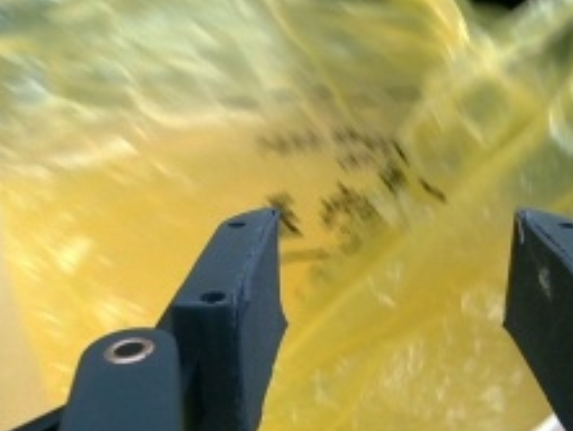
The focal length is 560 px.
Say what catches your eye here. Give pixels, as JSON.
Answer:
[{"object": "yellow plastic bag", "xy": [307, 146]}]

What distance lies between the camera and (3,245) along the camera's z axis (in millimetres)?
191

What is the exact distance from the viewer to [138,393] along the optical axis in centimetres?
6.3

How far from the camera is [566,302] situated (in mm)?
80

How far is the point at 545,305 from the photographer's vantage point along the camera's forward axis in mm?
87

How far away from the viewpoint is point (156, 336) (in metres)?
0.074

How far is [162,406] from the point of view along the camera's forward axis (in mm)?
61
